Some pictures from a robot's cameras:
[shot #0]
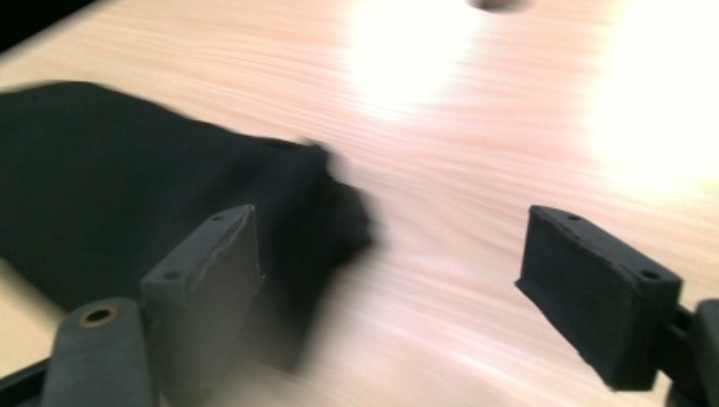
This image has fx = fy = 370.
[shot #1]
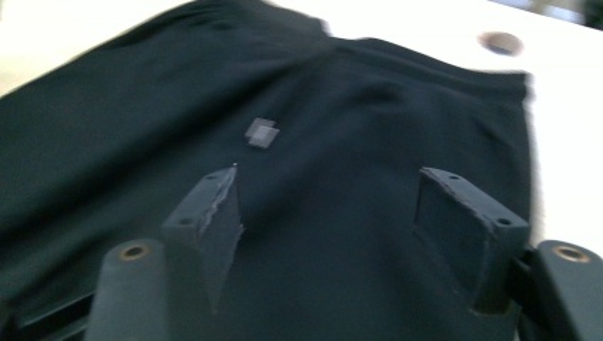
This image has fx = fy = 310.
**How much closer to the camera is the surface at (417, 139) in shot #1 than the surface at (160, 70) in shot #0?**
14.1 centimeters

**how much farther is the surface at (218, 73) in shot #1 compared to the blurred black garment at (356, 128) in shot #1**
roughly 4.4 centimeters

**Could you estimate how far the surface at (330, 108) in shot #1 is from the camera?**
roughly 25.7 centimeters

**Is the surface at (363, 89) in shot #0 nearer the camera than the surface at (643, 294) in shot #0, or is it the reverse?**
the surface at (643, 294) in shot #0

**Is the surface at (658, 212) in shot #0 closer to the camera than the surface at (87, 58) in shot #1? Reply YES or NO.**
YES

